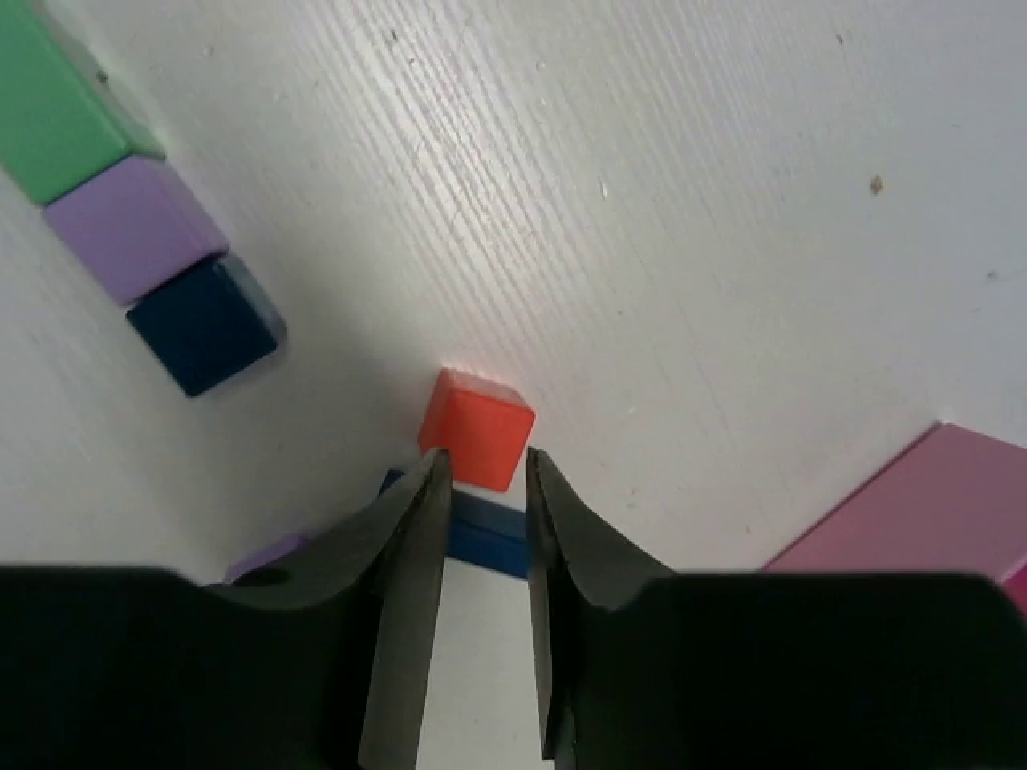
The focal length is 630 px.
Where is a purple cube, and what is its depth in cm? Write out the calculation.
Pixel: (133, 223)
Opposite edges: (82, 262), (190, 194)
Span in pixels = √((190 - 82)² + (262 - 194)²) = 128 px
Actual span ≈ 3.4 cm
Distance = focal length × actual span / span in pixels = 630 × 3.4 / 128 = 16.7 cm
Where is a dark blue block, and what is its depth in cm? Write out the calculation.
Pixel: (209, 321)
Opposite edges: (178, 277), (237, 370)
Span in pixels = √((237 - 178)² + (370 - 277)²) = 110 px
Actual span ≈ 2.9 cm
Distance = focal length × actual span / span in pixels = 630 × 2.9 / 110 = 16.6 cm
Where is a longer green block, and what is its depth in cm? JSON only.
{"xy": [66, 129], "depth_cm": 15.5}
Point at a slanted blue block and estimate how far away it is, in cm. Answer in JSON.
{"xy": [487, 530], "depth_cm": 21.1}
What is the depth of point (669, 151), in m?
0.22
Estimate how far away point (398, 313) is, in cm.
21.4
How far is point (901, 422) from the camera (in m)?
0.27
